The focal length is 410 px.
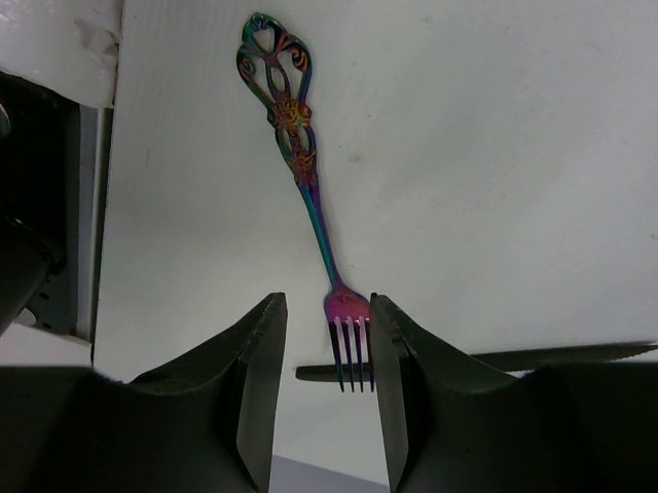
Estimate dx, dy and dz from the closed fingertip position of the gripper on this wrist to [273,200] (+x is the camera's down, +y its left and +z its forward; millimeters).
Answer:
(-40, 22, 27)

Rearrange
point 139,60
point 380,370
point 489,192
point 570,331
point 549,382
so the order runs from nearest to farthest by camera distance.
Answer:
1. point 549,382
2. point 380,370
3. point 139,60
4. point 489,192
5. point 570,331

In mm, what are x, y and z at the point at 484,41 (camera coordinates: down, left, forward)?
(-61, -48, 121)

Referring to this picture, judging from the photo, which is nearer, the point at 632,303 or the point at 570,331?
the point at 632,303

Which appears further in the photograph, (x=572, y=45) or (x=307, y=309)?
(x=307, y=309)

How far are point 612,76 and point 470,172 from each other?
0.168 ft

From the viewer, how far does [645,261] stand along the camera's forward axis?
0.174 meters

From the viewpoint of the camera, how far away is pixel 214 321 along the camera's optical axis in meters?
0.253

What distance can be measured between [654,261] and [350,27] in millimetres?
162

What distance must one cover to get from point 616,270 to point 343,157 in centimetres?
13.4

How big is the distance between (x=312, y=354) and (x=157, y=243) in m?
0.122

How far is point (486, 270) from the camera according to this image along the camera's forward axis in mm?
190

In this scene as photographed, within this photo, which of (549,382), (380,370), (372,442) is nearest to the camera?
(549,382)

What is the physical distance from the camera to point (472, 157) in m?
0.149

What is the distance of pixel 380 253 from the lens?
191 mm

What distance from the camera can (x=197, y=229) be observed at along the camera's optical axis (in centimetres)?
19.5

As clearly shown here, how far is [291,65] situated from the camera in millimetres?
132

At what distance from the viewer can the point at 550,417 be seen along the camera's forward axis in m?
0.033

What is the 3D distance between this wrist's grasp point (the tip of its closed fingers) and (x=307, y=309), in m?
0.084

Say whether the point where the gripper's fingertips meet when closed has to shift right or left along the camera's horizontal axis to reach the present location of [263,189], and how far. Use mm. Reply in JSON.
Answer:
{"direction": "left", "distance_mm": 26}

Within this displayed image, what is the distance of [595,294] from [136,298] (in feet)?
0.821

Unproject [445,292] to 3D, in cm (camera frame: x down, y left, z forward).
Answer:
(2.4, -6.1, 20.5)

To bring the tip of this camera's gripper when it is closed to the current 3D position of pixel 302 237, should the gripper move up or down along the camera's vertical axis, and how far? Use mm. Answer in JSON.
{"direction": "up", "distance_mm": 24}

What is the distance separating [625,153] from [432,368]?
12.0cm

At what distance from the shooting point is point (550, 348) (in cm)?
22.9

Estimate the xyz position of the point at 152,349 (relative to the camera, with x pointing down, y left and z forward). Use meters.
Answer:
(0.076, 0.124, 0.290)

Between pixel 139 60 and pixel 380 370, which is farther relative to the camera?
pixel 139 60
